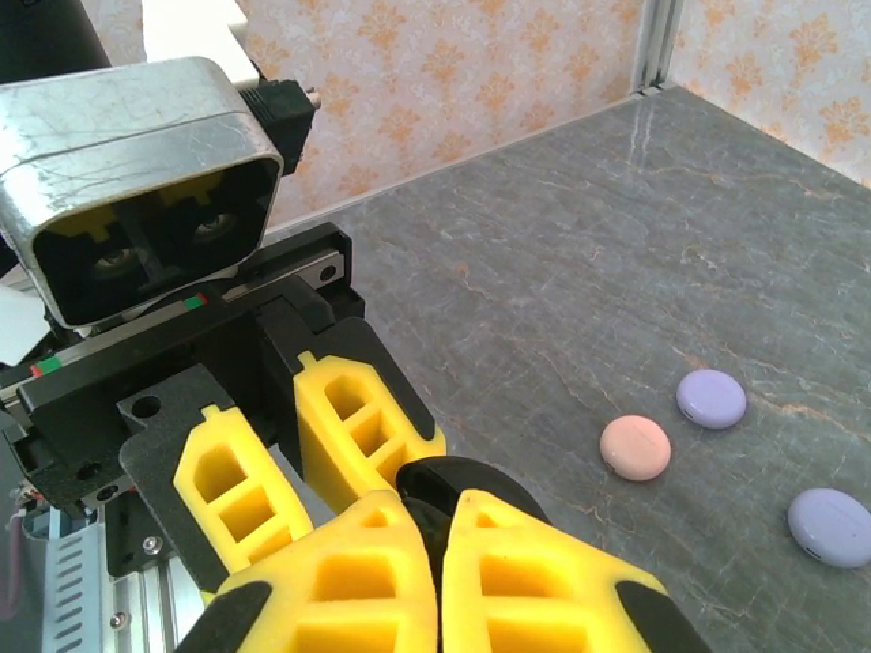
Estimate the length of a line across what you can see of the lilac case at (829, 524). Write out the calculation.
Real size ≈ 4.8 cm
Edges: (829, 489), (829, 563)
Size in the image = 563 − 489 = 74 px
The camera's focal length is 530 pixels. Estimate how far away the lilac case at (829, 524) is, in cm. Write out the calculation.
Distance = focal length × real size ÷ size in the image = 530 × 4.8 ÷ 74 = 34.4 cm
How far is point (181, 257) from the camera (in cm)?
10.4
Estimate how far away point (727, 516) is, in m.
0.367
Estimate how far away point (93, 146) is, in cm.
7.7
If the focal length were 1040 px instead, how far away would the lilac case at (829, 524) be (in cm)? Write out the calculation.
Distance = focal length × real size ÷ size in the image = 1040 × 4.8 ÷ 74 = 67.5 cm
